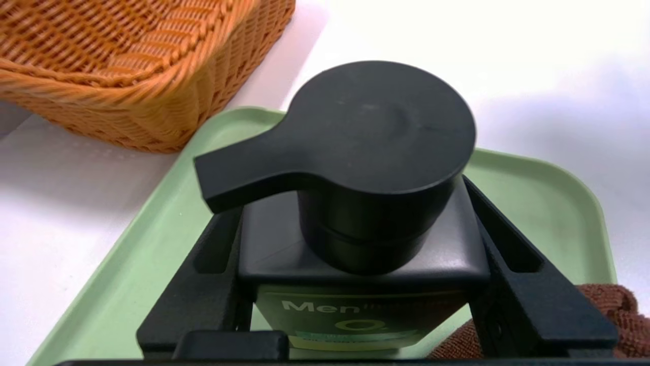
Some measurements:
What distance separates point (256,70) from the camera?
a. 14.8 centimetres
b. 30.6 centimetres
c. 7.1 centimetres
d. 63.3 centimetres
b. 30.6 centimetres
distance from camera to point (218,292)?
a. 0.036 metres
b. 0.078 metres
b. 0.078 metres
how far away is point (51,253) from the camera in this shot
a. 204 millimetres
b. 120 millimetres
a. 204 millimetres
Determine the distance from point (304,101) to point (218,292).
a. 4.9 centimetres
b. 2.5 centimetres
a. 4.9 centimetres
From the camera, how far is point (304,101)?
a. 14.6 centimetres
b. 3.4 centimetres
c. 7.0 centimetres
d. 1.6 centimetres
c. 7.0 centimetres
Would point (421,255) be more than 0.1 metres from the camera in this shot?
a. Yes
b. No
b. No
